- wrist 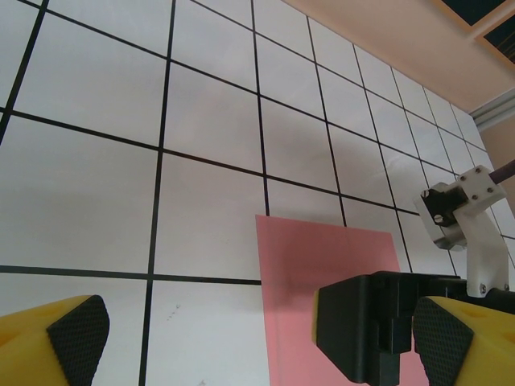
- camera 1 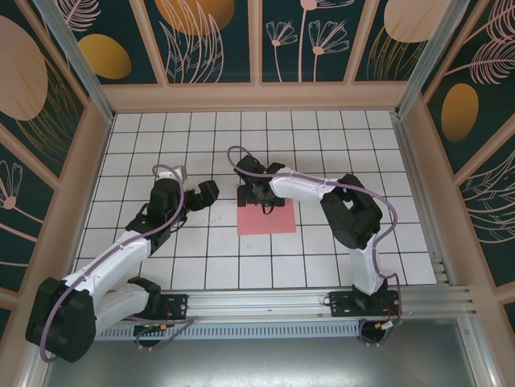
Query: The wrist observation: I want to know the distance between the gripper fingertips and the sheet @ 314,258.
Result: Something like 0.211 metres.
